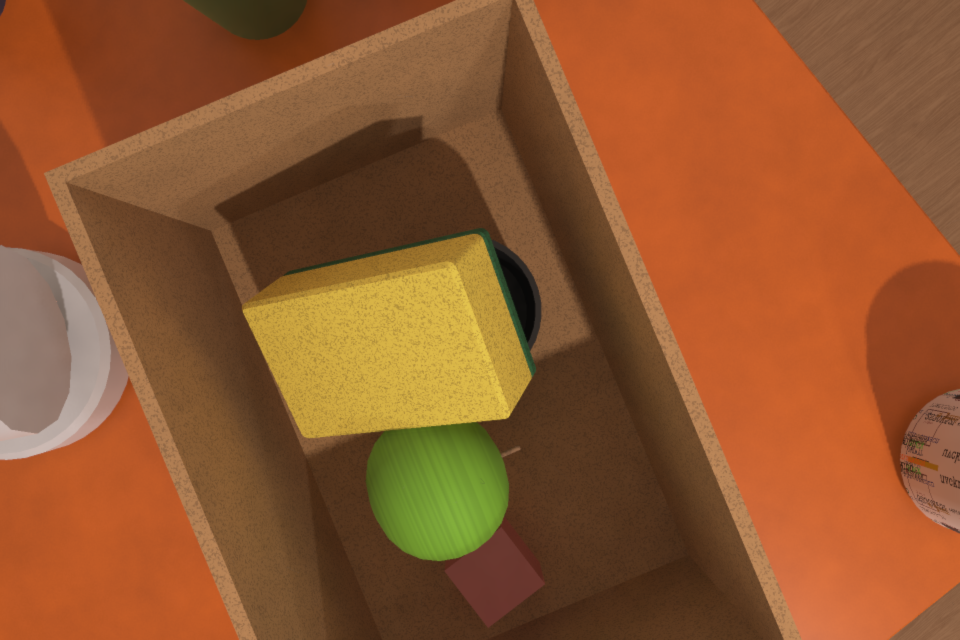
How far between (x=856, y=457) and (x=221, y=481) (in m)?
0.363

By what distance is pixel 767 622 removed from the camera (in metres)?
0.326

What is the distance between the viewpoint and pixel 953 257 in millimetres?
479

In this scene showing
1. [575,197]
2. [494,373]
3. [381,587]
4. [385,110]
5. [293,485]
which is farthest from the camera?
[381,587]

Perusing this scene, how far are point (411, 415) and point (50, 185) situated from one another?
172mm

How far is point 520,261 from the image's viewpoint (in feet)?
1.300

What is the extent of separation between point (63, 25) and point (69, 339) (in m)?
0.192

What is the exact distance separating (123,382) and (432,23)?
0.292 metres

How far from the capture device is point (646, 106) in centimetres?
47.9

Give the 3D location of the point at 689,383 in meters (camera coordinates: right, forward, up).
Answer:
(0.081, 0.309, -0.024)

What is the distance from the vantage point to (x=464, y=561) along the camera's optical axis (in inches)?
17.18

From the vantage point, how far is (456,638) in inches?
18.72

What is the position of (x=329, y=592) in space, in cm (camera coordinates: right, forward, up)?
(-7.8, 41.6, -14.2)

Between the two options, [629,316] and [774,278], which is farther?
[774,278]

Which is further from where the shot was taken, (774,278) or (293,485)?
(774,278)

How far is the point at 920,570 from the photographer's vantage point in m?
0.478

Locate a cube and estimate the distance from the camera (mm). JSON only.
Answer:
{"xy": [497, 574], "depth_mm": 436}

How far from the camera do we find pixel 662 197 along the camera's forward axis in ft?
1.571
